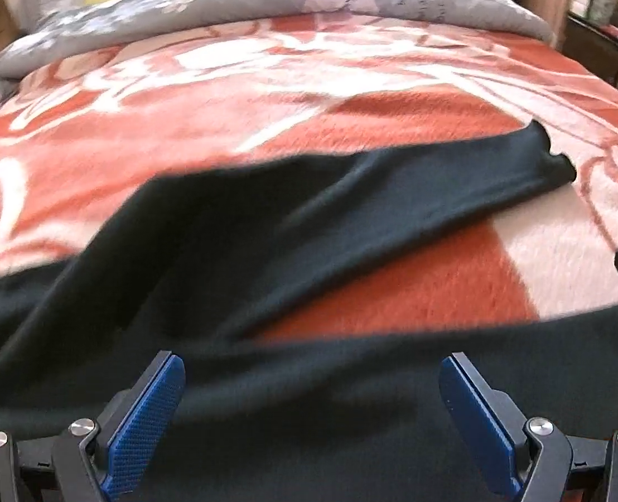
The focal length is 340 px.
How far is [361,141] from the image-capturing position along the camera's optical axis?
0.389 metres

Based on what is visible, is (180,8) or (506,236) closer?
(506,236)

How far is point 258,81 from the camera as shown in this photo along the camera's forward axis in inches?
20.10

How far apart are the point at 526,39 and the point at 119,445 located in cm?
125.6

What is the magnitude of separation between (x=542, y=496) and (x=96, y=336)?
0.285 m

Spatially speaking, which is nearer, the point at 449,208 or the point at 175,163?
the point at 449,208

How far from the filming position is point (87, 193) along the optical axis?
1.168ft

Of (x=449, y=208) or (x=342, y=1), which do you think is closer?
(x=449, y=208)

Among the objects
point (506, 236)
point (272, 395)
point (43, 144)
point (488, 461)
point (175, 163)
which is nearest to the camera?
point (488, 461)

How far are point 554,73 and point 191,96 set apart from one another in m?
0.824

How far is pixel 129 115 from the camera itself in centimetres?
47.0

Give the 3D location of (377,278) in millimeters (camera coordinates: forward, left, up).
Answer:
(262, -53, -21)

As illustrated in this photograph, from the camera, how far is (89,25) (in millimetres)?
709

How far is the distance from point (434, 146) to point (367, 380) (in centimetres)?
27.7

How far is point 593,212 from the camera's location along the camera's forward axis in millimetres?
311

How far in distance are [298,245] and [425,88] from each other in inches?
15.15

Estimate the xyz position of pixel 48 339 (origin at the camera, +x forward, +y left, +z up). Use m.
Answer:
(0.217, 0.215, -0.072)

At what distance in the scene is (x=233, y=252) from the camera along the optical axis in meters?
0.273

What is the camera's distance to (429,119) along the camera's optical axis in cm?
42.7

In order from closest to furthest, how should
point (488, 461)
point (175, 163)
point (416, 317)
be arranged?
point (488, 461) → point (416, 317) → point (175, 163)

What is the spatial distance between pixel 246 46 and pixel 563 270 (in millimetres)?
708

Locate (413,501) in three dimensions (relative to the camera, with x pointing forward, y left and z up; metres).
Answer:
(0.154, -0.061, -0.145)

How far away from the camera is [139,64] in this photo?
0.638m
